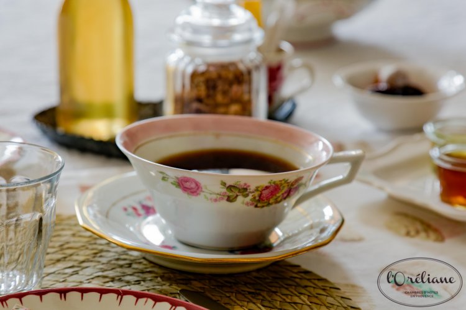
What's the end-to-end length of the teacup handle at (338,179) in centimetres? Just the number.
5.2
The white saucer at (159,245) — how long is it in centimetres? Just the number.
14.6
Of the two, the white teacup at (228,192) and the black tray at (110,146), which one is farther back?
black tray
